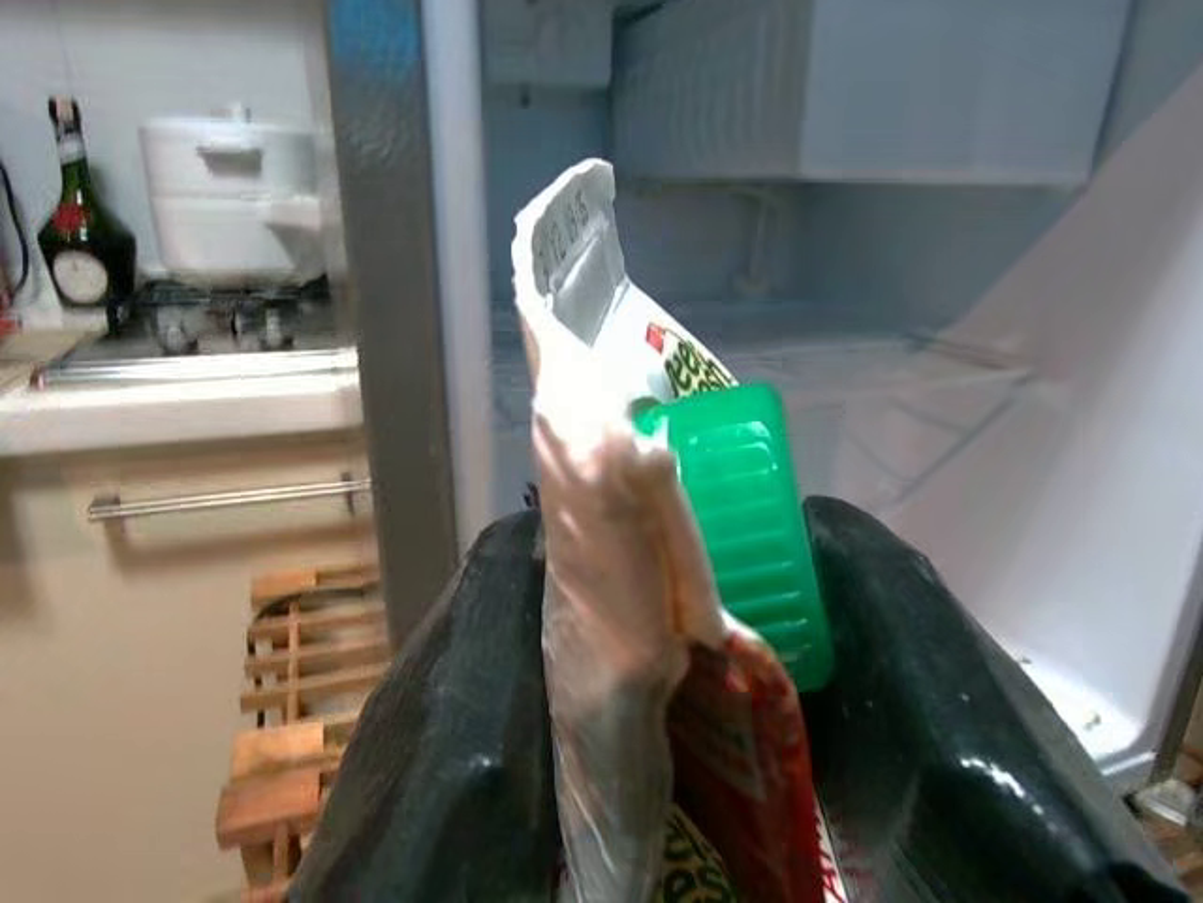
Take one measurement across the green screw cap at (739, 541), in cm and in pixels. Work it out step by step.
True size ≈ 2.3 cm
Edges: (703, 394), (765, 641)
Size in pixels = √((765 − 703)² + (641 − 394)²) = 255 px
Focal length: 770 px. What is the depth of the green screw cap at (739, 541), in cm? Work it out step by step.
Depth = focal length × true size ÷ size in pixels = 770 × 2.3 ÷ 255 = 6.9 cm
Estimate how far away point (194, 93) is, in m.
0.928
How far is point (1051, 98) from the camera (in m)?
0.361
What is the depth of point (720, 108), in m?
0.390
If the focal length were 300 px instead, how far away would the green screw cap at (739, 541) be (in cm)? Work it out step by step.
Depth = focal length × true size ÷ size in pixels = 300 × 2.3 ÷ 255 = 2.7 cm
